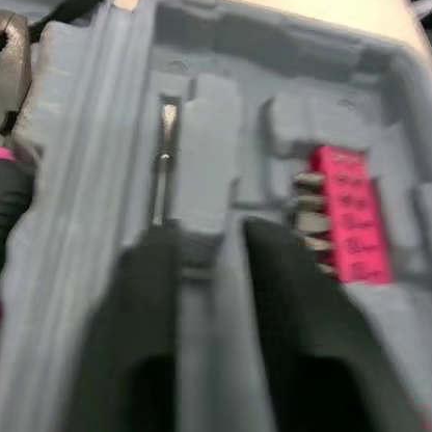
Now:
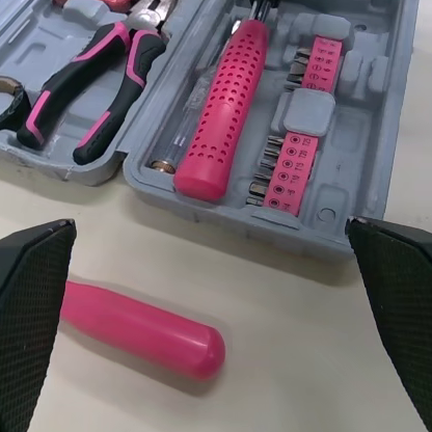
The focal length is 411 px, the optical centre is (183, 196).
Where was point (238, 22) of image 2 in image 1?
[168, 108]
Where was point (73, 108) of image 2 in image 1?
out of view
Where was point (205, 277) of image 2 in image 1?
out of view
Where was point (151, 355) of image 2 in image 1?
out of view
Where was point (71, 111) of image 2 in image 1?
out of view
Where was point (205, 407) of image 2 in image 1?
out of view
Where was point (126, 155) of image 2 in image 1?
out of view
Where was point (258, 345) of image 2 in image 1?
out of view
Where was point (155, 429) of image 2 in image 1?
out of view
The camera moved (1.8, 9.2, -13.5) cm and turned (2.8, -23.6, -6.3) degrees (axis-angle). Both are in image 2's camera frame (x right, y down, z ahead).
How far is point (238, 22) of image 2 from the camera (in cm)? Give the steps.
In image 1: (168, 108)
Lens distortion: small
Without the rotation = (168, 108) rotated by (-2.8, 23.6, 6.3) degrees = (354, 132)
Shift in x = 354 - 238 = 116 px
Pixels from centre = 354 - 183 = 171 px
Depth = (focal length × move right - pixels from centre × move ahead) / shift = (411 × 1.8 - 171 × (-13.5)) / 116 = (739.8 - (-2308.5)) / 116 = 3048.3 / 116 = 26.3 cm
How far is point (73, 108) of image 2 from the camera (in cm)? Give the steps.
In image 1: out of view, so can't triangulate
Estimated depth ≈ 23.3 cm
